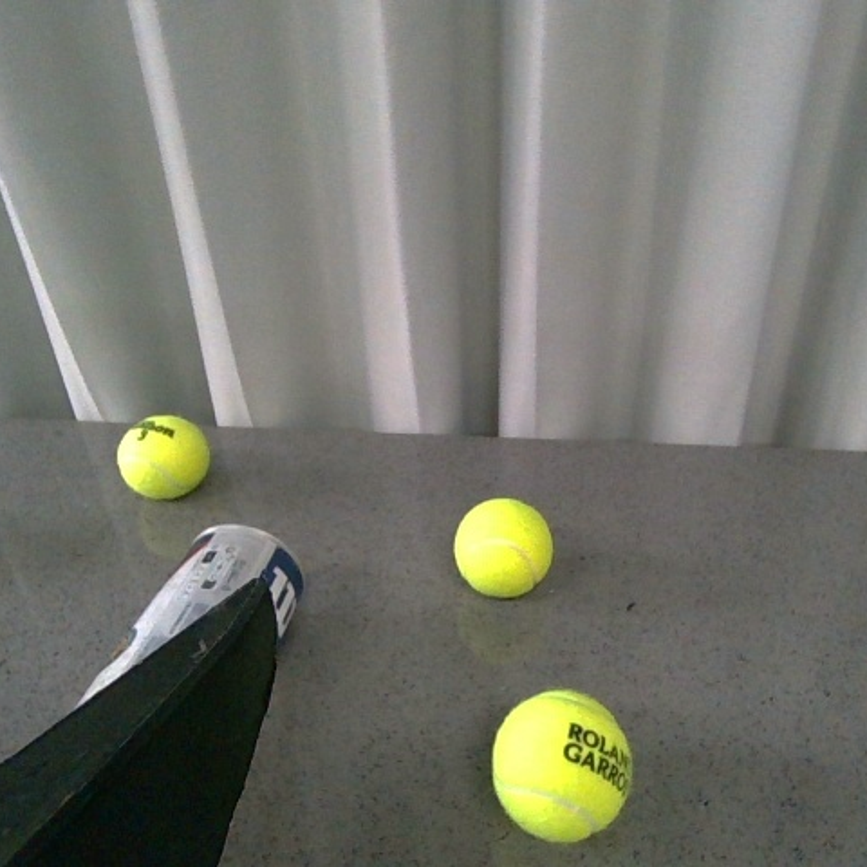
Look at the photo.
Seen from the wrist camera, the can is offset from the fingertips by 17.3cm to the left.
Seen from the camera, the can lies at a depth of 42.7cm.
